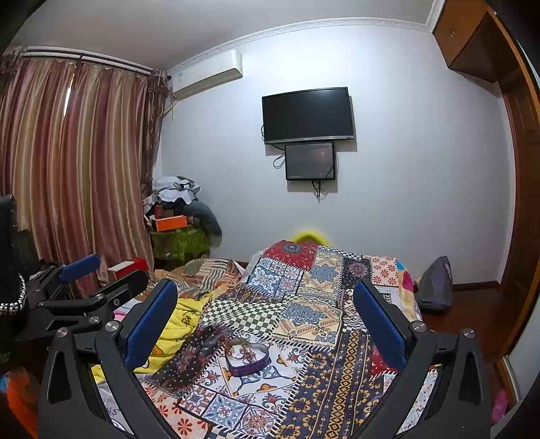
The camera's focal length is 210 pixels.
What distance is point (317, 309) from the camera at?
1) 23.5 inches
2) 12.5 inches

1

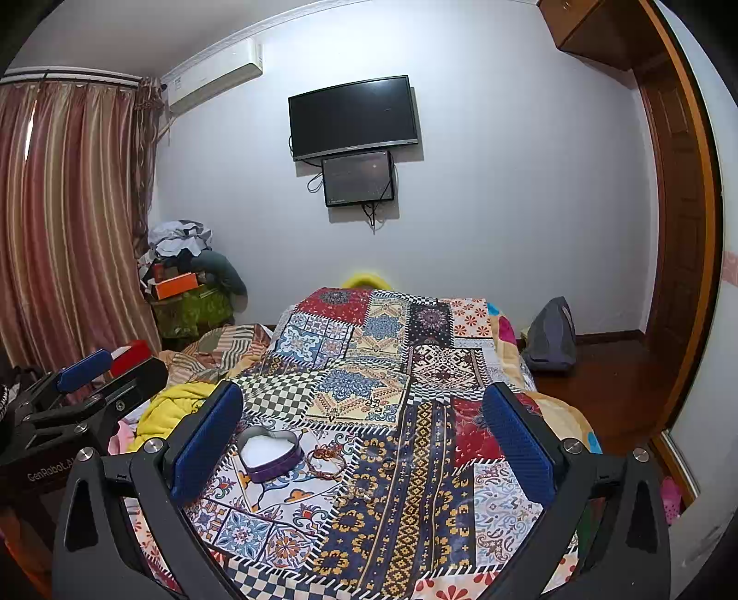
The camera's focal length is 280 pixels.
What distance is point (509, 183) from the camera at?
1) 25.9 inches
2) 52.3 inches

2

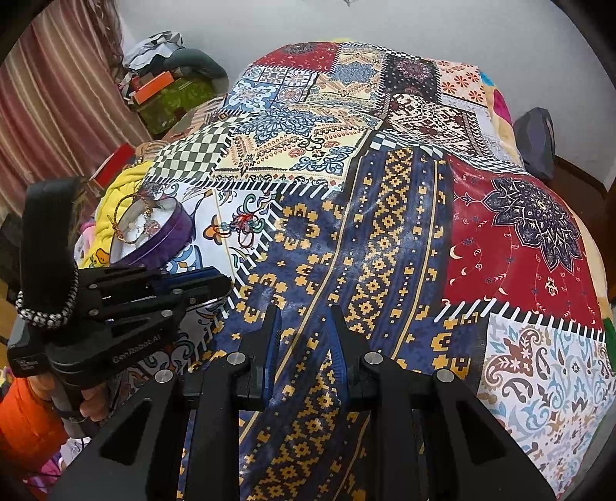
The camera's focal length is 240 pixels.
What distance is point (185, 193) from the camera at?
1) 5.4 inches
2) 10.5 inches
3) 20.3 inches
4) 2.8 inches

2

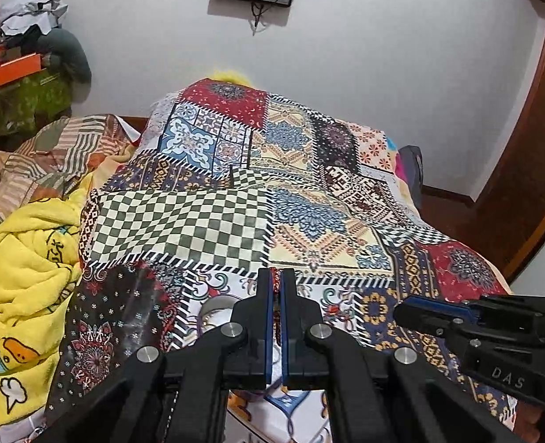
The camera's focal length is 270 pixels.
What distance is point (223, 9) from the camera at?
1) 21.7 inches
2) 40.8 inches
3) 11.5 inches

2

